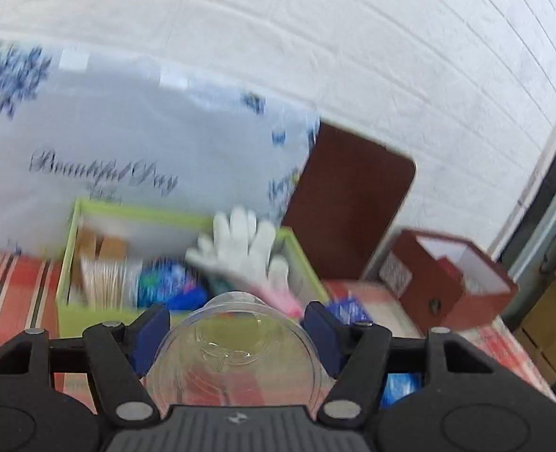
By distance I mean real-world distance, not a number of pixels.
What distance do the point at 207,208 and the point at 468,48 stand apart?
1.607 feet

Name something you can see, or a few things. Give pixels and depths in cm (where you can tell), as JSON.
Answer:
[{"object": "green box", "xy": [76, 262], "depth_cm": 31.3}, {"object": "clear plastic cup", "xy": [237, 352]}]

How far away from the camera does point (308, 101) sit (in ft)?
1.400

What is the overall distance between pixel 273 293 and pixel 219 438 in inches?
12.10

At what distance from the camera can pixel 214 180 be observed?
41.2cm

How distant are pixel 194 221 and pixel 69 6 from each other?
11.45 inches

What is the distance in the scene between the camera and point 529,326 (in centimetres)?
117.3

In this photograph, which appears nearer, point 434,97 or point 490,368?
point 490,368

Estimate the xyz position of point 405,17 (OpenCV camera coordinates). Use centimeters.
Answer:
(18.4, -28.3, 40.1)

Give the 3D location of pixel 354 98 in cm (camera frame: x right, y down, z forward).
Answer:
(10.7, -17.1, 44.8)

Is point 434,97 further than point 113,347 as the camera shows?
Yes

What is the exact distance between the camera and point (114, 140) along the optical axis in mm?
338

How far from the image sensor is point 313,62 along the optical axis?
399 millimetres

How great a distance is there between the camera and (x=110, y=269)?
1.000 ft

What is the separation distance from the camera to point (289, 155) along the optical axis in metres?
0.433

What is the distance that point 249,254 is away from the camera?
44.0cm

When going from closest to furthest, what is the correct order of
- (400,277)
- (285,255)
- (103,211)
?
(103,211) < (285,255) < (400,277)

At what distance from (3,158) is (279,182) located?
337 millimetres
